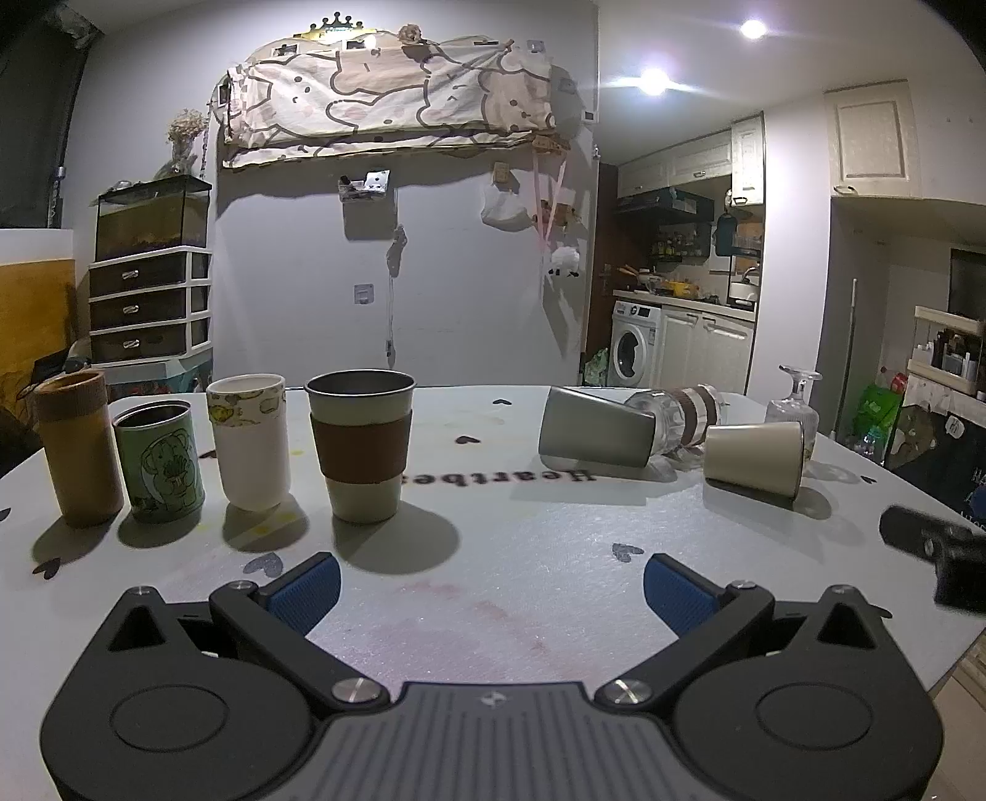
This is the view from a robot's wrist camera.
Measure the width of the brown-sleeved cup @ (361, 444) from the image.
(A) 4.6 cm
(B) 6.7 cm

B

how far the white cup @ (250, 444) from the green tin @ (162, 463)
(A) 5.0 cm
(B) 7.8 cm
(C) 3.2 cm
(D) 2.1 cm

B

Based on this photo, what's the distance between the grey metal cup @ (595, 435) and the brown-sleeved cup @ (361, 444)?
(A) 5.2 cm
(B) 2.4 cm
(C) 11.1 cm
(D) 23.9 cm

D

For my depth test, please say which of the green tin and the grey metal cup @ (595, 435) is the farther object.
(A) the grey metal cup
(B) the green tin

A

